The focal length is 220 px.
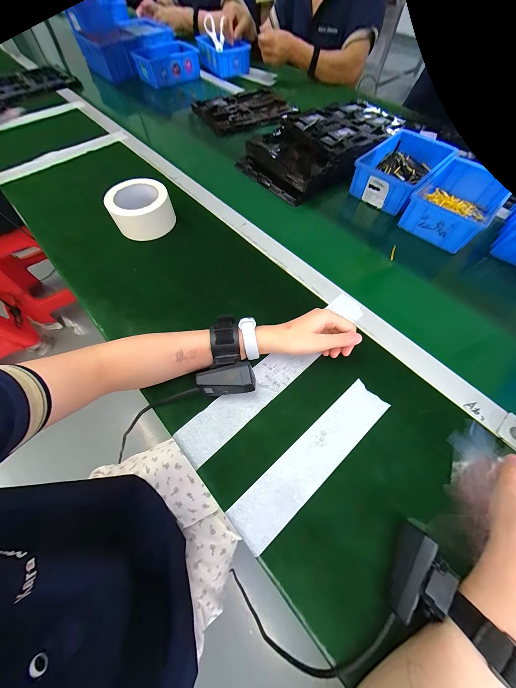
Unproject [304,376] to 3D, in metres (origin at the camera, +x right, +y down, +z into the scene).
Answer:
(0.067, 0.046, 0.315)

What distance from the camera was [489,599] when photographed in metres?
0.18

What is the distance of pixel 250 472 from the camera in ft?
0.85

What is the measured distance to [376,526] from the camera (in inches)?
9.19

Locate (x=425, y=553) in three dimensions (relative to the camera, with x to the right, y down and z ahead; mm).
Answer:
(152, 190, 200)

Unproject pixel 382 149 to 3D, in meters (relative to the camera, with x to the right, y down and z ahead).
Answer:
(0.283, -0.445, 0.504)

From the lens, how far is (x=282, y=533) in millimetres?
234

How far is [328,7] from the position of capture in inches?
34.75

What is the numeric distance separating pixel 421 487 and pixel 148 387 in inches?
13.90

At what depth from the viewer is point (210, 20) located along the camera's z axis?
3.343 ft

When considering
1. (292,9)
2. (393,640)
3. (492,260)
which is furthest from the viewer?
(292,9)

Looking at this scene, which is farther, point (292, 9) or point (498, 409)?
point (292, 9)

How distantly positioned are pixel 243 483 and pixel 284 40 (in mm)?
1391

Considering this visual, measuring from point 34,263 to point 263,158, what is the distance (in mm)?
1191

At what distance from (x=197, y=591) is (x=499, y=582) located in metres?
0.40

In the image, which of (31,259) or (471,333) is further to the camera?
(31,259)

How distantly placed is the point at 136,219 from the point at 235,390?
361 mm

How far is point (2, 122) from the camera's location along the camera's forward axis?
1.819 feet

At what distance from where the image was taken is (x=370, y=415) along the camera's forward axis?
0.952 feet

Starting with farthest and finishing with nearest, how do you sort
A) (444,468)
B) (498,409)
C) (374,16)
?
(374,16), (498,409), (444,468)

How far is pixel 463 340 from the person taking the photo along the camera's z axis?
655mm

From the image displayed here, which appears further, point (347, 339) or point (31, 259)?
point (31, 259)

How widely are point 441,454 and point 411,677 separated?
7.41 inches
